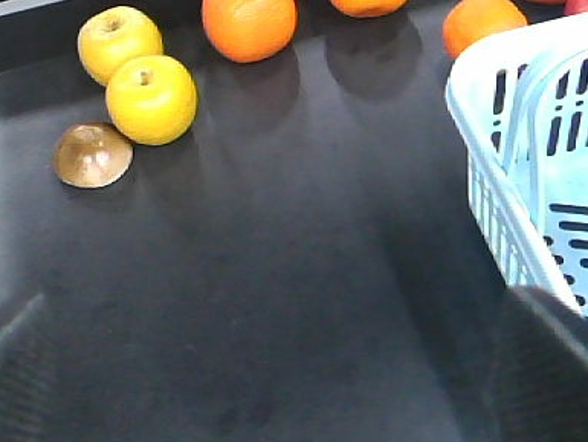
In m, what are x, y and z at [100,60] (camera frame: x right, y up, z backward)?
(-0.182, 0.150, -0.694)

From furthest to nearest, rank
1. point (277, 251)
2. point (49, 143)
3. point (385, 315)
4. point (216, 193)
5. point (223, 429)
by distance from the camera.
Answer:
1. point (49, 143)
2. point (216, 193)
3. point (277, 251)
4. point (385, 315)
5. point (223, 429)

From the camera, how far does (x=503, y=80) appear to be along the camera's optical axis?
65.9 centimetres

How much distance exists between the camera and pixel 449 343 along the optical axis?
21.99 inches

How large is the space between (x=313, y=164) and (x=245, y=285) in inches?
5.13

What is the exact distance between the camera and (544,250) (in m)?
0.421

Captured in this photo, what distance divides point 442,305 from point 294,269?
0.117 metres

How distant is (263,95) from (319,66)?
6.5 centimetres

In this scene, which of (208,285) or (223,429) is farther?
(208,285)

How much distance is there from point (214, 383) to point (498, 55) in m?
0.307

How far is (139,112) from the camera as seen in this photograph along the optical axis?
2.130 ft

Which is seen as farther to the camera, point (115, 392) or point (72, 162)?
point (72, 162)

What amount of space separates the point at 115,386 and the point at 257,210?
180 mm

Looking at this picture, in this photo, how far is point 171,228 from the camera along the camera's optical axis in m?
0.640

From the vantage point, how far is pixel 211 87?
0.734 metres

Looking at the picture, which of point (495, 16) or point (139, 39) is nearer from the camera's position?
point (495, 16)

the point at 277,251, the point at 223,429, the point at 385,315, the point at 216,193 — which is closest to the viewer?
the point at 223,429

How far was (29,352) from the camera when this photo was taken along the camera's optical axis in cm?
11.1

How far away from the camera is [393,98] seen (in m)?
0.699

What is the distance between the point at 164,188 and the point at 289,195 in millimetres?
112

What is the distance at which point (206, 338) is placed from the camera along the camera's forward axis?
1.901 ft

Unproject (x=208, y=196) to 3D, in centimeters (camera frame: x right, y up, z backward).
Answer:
(-7.4, 2.1, -65.6)

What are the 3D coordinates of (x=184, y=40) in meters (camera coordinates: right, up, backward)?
(-0.116, 0.189, -0.779)
